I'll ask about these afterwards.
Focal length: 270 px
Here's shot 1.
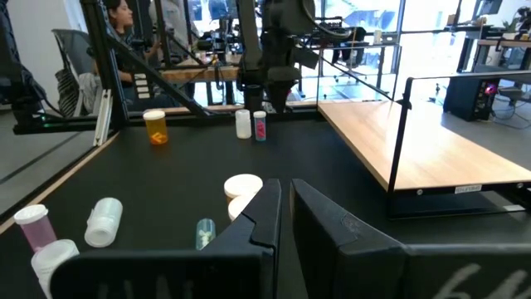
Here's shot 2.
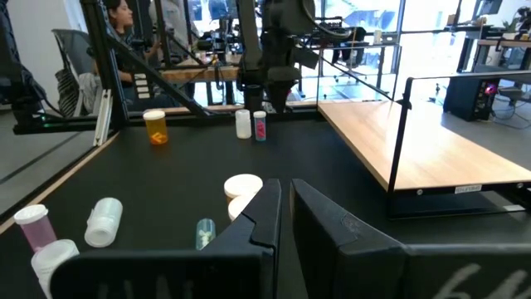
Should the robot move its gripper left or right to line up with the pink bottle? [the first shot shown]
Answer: Left
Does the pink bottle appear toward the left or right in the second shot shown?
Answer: Left
